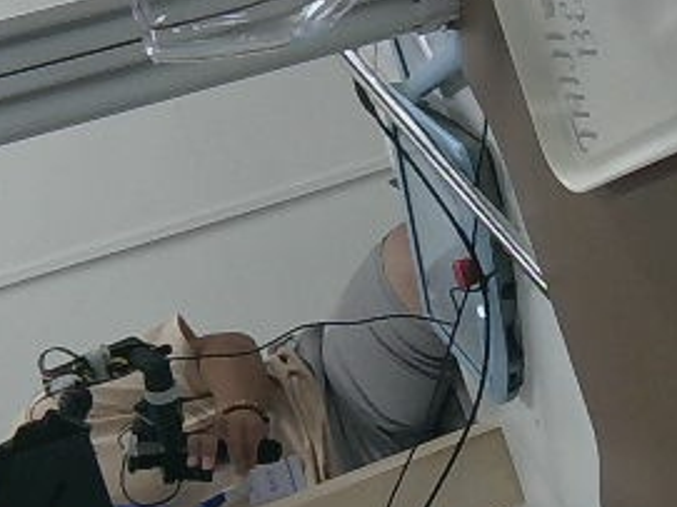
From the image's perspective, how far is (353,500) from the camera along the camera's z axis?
125.7 centimetres

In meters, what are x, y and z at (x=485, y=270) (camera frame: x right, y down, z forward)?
(0.135, 0.016, 1.058)

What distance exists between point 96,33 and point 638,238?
0.32m

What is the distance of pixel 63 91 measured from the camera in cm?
65.5

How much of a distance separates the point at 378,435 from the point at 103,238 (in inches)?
43.73

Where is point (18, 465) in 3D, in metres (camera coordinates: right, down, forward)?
(-0.324, 0.217, 1.213)

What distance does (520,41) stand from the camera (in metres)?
0.60

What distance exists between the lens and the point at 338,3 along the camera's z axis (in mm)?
498

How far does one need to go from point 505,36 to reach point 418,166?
55.6cm

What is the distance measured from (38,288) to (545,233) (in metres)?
1.98

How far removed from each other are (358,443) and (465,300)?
560mm

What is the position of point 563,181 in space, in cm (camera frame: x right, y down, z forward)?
(11.4, -3.7, 58.5)

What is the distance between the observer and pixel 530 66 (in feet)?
1.96

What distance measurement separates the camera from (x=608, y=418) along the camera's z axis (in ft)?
2.20

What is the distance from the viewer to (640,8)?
0.48 m

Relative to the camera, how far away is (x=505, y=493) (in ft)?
4.15

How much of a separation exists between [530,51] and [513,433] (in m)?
0.72

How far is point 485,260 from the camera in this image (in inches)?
41.56
